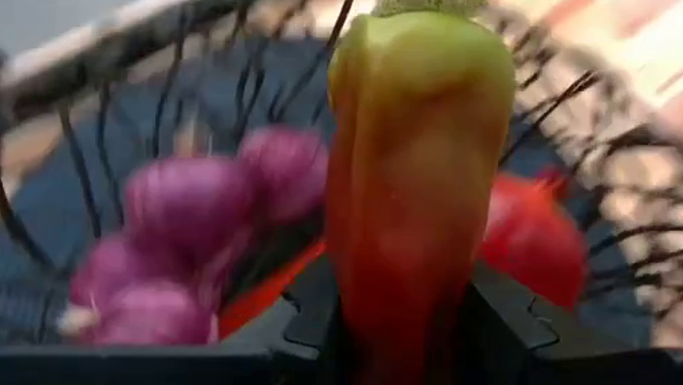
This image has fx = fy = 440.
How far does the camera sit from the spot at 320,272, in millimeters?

around 84mm

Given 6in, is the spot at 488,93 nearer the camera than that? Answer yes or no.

yes

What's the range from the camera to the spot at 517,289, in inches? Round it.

around 3in

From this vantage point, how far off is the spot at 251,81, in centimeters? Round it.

around 29cm

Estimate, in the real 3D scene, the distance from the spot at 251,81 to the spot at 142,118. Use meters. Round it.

around 0.07m

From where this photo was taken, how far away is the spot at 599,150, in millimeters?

around 296mm

